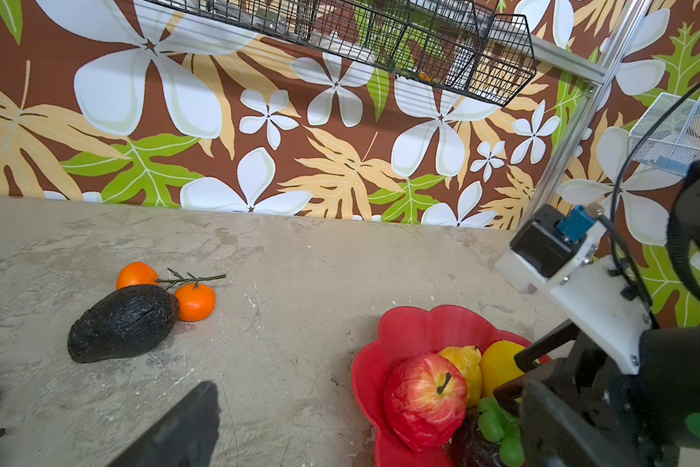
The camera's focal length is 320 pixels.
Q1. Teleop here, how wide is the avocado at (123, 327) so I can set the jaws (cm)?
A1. Best guess: 5.5 cm.

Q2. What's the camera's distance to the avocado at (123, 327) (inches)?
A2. 10.6 in.

